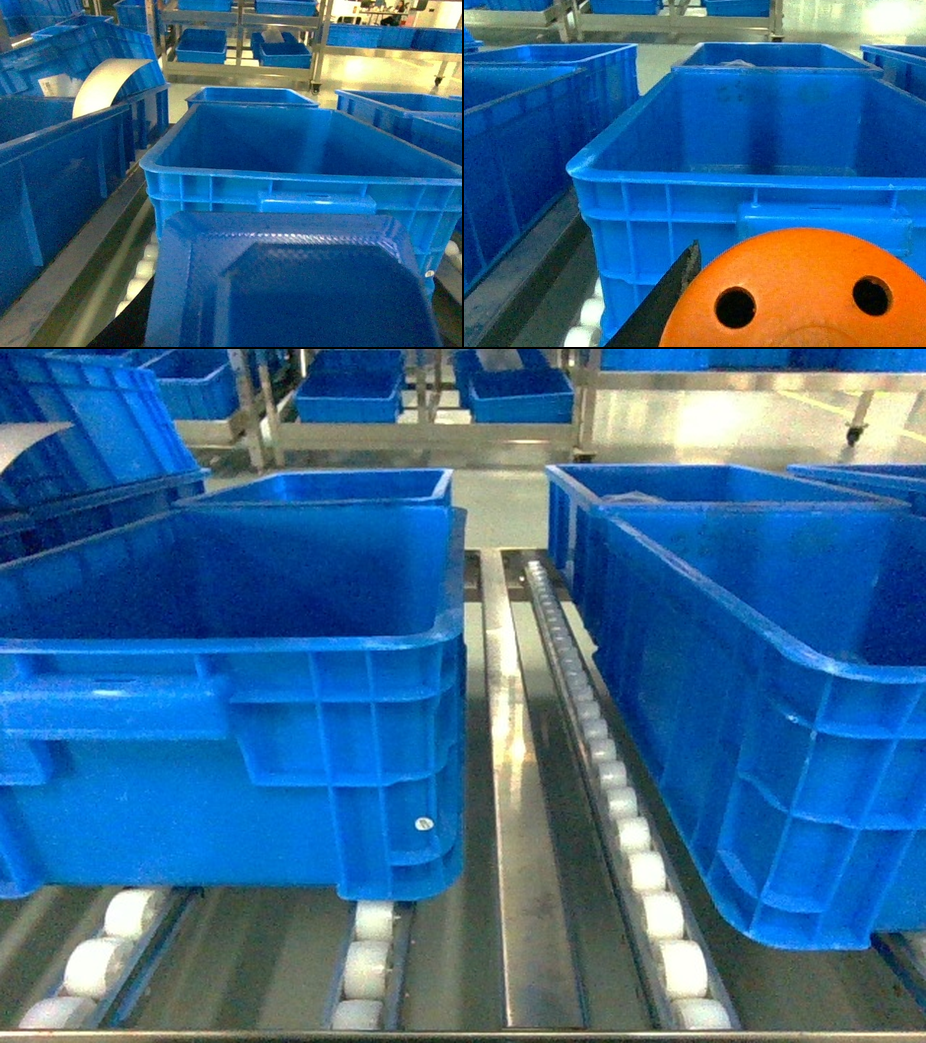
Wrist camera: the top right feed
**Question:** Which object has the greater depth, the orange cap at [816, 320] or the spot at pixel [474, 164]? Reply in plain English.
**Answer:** Of the orange cap at [816, 320] and the spot at pixel [474, 164], the more distant from the viewpoint is the spot at pixel [474, 164].

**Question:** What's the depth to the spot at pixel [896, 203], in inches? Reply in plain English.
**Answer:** The range from the camera to the spot at pixel [896, 203] is 8.9 inches.

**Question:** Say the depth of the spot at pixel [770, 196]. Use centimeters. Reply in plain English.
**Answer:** The range from the camera to the spot at pixel [770, 196] is 23.5 centimeters.

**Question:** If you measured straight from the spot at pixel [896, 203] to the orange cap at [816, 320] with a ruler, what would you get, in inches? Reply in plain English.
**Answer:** The spot at pixel [896, 203] and the orange cap at [816, 320] are 7.6 inches apart.

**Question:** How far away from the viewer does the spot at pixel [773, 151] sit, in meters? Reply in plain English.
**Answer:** Seen from the camera, the spot at pixel [773, 151] lies at a depth of 0.650 meters.

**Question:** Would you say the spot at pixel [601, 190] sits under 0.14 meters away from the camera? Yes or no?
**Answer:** no

